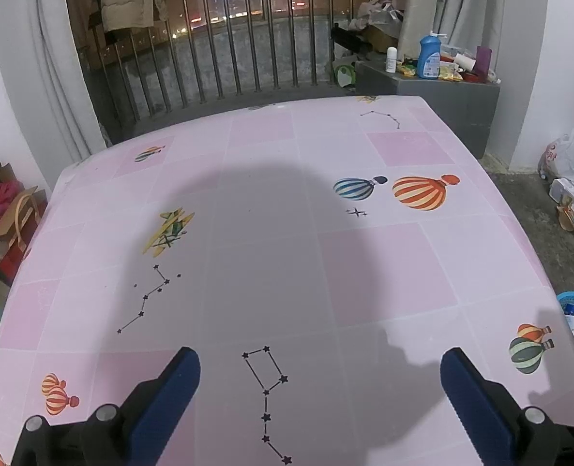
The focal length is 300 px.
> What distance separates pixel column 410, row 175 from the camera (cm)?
30.6
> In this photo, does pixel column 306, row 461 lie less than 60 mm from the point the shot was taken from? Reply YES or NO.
NO
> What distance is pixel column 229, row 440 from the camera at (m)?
0.140
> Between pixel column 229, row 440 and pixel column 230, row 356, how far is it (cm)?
5.7
